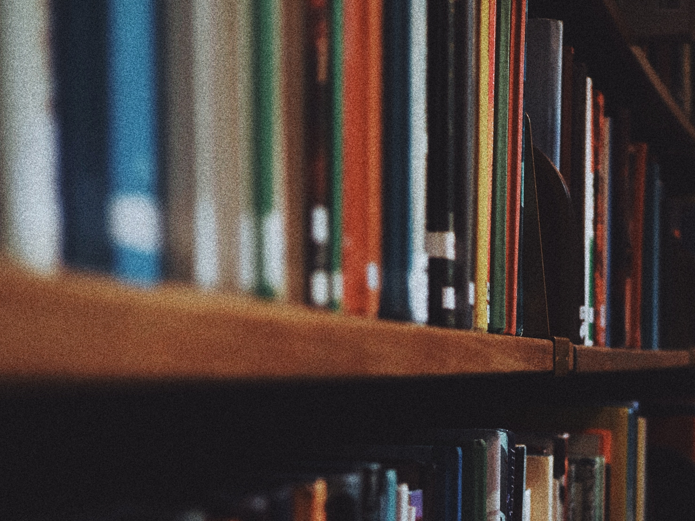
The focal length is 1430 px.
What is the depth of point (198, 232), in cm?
64.1
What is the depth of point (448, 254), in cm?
86.4
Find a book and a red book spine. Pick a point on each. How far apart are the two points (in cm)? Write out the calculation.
Book: at (544, 83), depth ≈ 117.7 cm
Red book spine: at (636, 248), depth ≈ 148.2 cm
Gap across the image ≈ 14.3 cm
Depth gap = 148.2 − 117.7 = 30.5 cm
Total distance = √(gap across the image² + depth gap²) = √(14.3² + 30.5²) = 33.7 cm
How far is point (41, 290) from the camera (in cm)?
55.8
